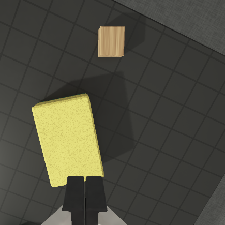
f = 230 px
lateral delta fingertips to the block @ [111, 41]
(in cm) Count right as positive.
+2.8
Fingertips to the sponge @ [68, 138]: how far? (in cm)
13.1
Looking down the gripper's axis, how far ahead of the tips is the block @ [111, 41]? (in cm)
14.7
